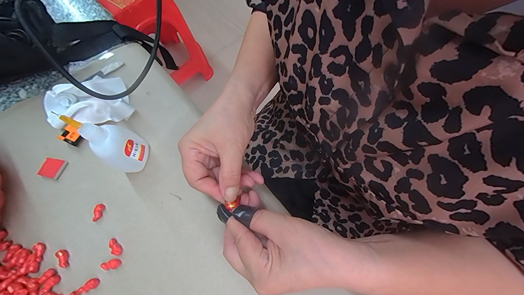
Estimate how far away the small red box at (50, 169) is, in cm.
27.5
